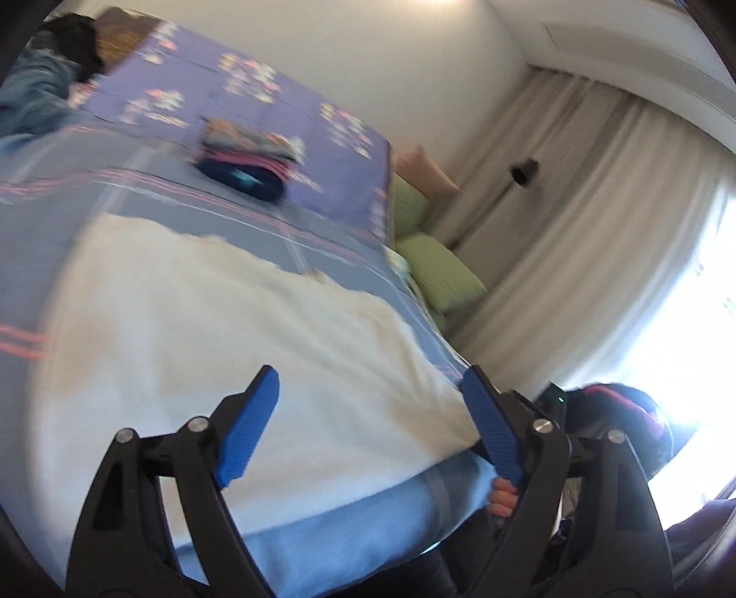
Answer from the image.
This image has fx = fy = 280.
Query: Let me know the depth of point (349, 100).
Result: 1.314 m
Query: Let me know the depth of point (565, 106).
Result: 1.204 m
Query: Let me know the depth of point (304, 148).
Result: 1.083 m
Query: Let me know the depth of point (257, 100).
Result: 0.935 m
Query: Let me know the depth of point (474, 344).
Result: 1.427 m
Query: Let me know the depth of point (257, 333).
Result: 0.245 m
